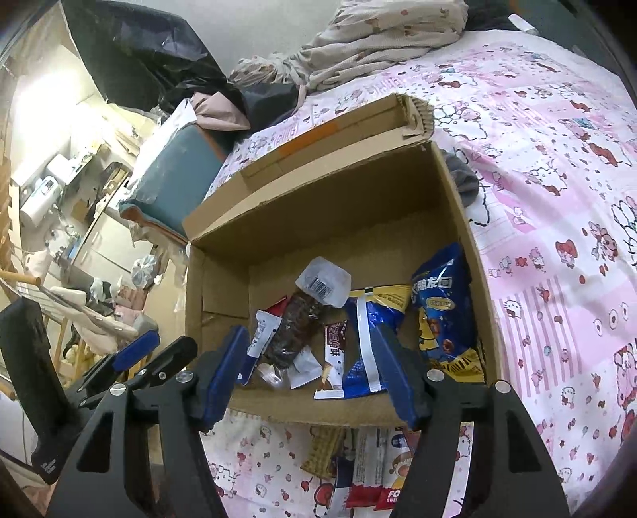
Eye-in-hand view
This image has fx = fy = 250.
Looking through the camera, the point at (242, 340) is about ten centimetres away.
The distance from the camera to the point at (249, 216) is twenty-four centimetres.
Relative to the camera, the point at (464, 100) sits at a depth of thirty-one centimetres.
In the depth comparison of the point at (366, 471) and the point at (393, 265), the closer one is the point at (366, 471).
Between the point at (439, 285) and the point at (267, 281), the object deeper in the scene is the point at (267, 281).
From the point at (242, 340) to the point at (464, 100) it is fifty-one centimetres.
